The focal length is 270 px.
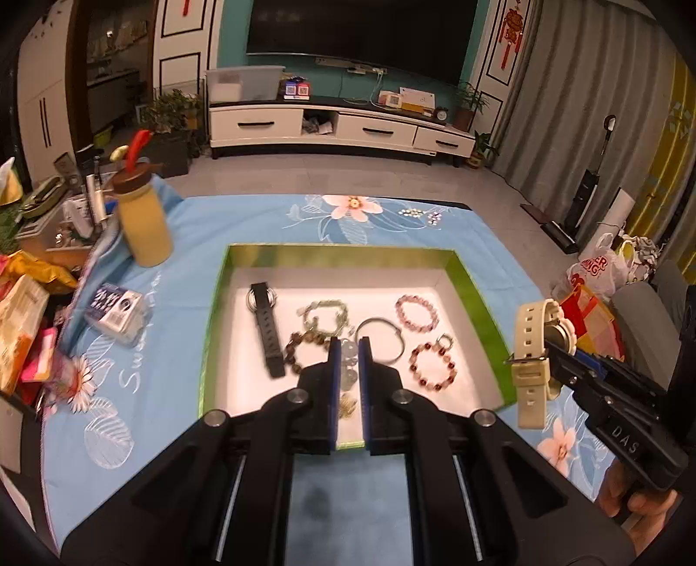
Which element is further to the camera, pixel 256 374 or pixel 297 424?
pixel 256 374

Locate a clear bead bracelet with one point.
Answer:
[348, 363]

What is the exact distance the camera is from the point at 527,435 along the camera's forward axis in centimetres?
22.6

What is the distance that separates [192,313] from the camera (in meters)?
0.279

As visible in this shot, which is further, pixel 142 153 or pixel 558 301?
pixel 142 153

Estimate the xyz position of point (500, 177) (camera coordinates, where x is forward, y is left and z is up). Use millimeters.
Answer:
(2339, -1597, 1033)

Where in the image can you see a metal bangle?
(379, 345)

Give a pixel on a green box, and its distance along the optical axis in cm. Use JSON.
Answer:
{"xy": [476, 300], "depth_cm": 28.0}

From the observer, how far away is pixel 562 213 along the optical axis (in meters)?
1.694

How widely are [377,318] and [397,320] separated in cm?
2.7

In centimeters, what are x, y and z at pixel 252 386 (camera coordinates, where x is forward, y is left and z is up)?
(23.6, 9.4, -10.9)

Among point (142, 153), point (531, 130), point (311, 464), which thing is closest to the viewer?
point (311, 464)

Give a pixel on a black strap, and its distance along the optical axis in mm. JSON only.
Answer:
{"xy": [269, 333], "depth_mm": 257}

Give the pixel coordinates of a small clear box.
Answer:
(115, 307)

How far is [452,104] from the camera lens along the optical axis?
1.879 meters

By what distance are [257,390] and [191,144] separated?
5.858 feet

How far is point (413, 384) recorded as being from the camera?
0.871ft

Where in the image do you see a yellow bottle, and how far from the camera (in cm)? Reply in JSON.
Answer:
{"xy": [144, 224], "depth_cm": 27.5}

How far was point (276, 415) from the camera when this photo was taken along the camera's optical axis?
67 mm

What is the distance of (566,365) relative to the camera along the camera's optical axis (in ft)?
0.376

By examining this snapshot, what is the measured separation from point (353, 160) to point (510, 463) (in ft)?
6.401

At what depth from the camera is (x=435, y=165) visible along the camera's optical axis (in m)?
2.062

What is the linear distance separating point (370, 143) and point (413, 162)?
0.442 metres
